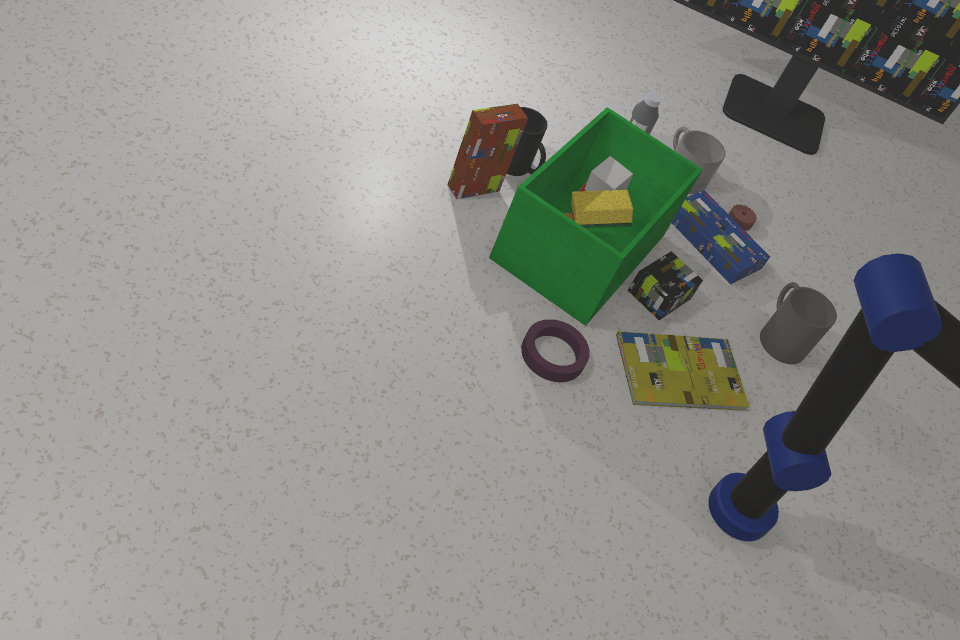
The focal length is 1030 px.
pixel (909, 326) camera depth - 1.14 m
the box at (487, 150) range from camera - 1.74 m
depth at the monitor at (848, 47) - 2.07 m
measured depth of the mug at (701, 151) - 2.02 m
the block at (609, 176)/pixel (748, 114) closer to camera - The block at (609, 176)
